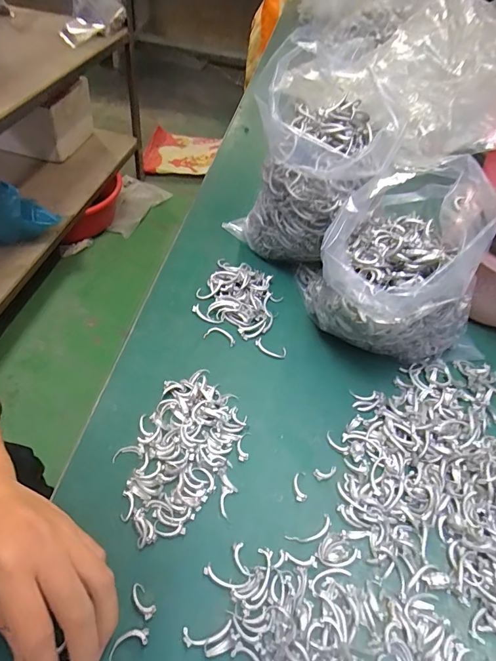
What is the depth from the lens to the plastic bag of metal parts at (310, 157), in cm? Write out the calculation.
Edge pixels: (343, 39), (292, 262)
Real span across the view ≈ 22.5 cm
Span in pixels = sqrt((343 - 292)^2 + (262 - 39)^2) = 229 px
Focal length ≈ 400 px
Depth = focal length * real span / span in pixels = 400 * 22.5 / 229 = 39.3 cm
